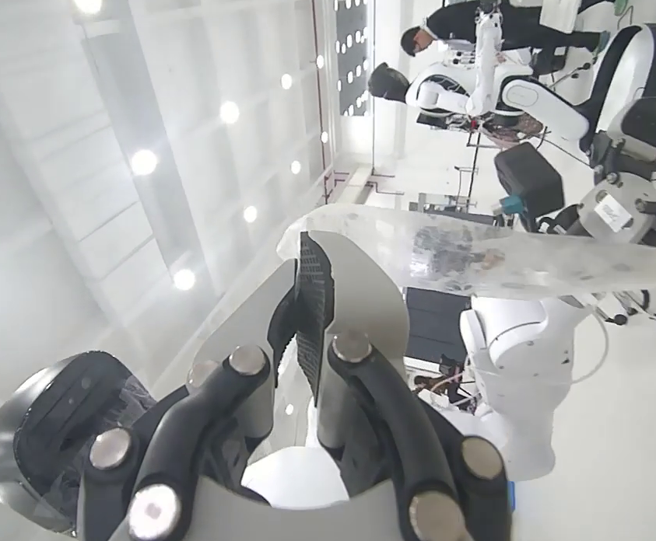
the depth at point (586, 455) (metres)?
2.06 metres
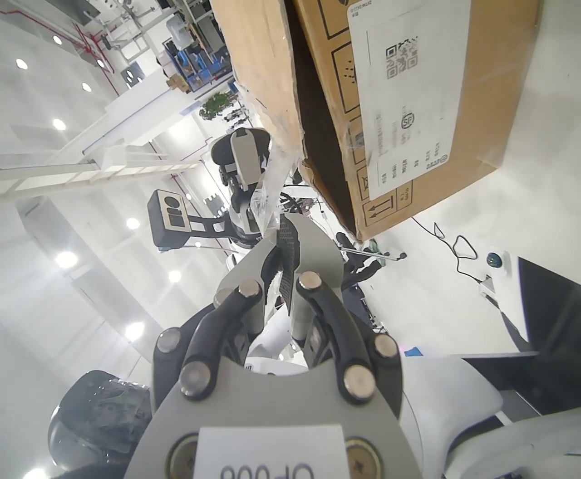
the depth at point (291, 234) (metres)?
0.11 metres
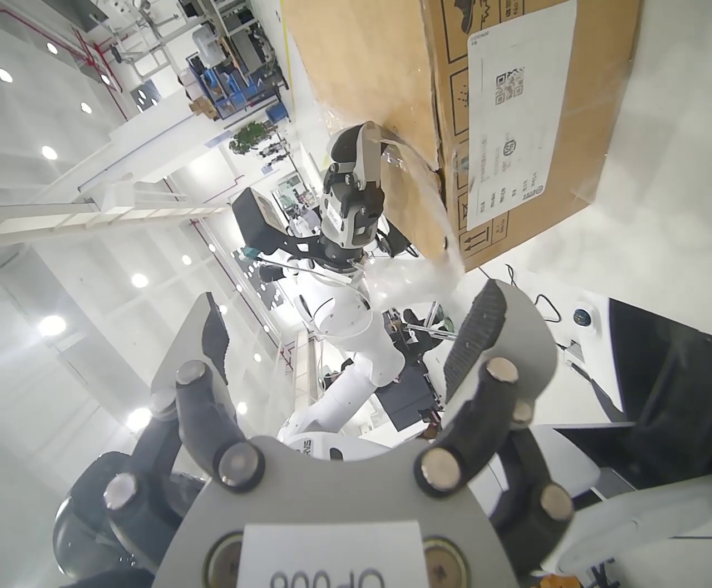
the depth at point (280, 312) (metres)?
8.29 metres
